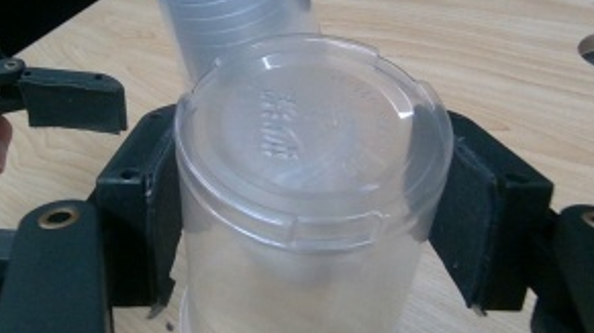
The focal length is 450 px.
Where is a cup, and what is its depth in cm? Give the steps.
Location: (315, 133)
Edges: (182, 199), (437, 199)
Apparent size = 437 - 182 = 255 px
True size ~ 4.4 cm
Depth = focal length * true size / apparent size = 450 * 4.4 / 255 = 7.8 cm
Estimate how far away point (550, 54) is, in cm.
32.0
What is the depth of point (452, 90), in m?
0.316
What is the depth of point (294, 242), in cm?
6.8
